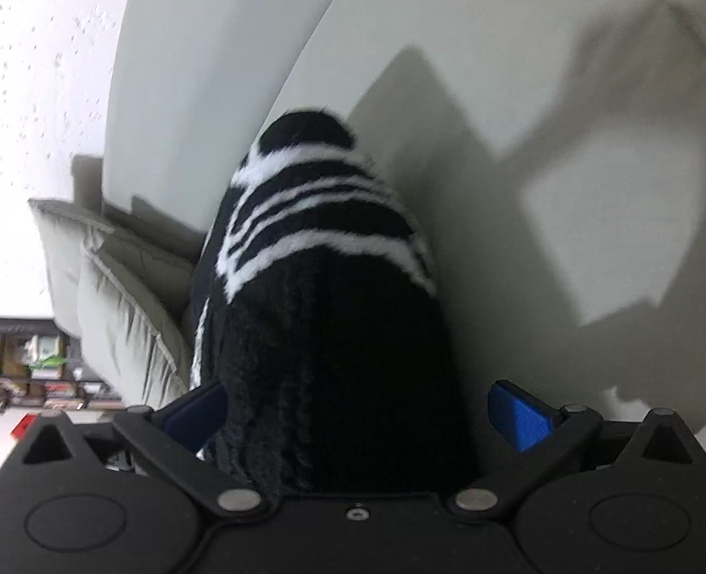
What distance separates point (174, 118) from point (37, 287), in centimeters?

114.0 cm

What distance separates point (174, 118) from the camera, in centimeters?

55.4 cm

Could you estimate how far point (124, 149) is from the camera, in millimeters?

620 mm

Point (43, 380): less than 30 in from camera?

No

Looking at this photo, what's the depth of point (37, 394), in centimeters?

201.1 cm

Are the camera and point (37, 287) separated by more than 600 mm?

Yes

